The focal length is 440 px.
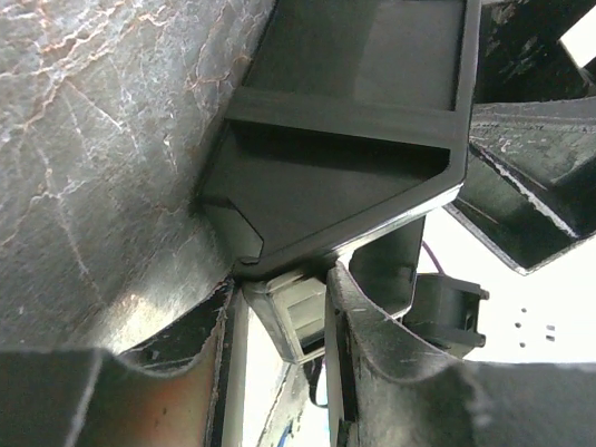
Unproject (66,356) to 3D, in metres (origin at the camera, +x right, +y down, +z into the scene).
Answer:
(-0.018, 0.011, 0.034)

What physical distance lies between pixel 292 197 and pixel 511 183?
0.078 metres

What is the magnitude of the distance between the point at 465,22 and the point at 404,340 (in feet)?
0.410

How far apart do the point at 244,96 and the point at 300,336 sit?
0.093 metres

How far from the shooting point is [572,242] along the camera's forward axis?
0.516ft

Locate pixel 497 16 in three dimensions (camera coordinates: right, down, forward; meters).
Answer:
(0.093, -0.096, 0.201)

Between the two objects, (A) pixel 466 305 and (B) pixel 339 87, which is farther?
(A) pixel 466 305

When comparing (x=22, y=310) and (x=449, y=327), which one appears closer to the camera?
(x=22, y=310)

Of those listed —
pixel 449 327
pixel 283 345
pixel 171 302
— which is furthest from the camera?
pixel 449 327

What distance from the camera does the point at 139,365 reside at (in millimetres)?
69

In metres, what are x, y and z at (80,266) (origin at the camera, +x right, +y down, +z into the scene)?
(-0.050, 0.010, 0.100)

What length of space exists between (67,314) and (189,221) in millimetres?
55

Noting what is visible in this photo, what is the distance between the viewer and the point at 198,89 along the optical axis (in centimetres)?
13.5

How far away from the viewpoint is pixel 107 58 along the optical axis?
95mm

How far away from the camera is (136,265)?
0.121 metres

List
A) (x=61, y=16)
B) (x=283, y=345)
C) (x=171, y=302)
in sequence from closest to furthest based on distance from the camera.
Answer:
(x=61, y=16)
(x=171, y=302)
(x=283, y=345)

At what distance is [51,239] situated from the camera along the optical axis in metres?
0.090

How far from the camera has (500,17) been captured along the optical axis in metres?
0.201

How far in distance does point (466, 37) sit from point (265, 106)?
74 millimetres

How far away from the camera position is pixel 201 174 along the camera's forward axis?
0.148m

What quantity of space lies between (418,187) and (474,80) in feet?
0.152

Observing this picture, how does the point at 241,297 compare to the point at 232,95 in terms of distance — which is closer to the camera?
the point at 241,297

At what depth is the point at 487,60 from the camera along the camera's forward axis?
217mm
